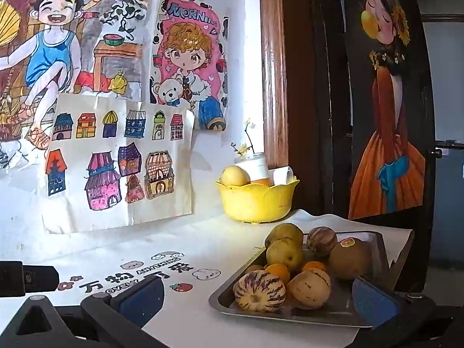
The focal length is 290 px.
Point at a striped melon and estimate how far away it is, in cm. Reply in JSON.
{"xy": [259, 291], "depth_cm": 28.4}
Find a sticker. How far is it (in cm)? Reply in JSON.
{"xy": [348, 243], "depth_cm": 36.3}
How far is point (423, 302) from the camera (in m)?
0.08
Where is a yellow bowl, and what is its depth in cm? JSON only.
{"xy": [257, 200], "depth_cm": 65.9}
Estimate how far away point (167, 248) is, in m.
0.53
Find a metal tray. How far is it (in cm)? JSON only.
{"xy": [382, 247], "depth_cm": 42.0}
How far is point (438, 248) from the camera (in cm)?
169.9
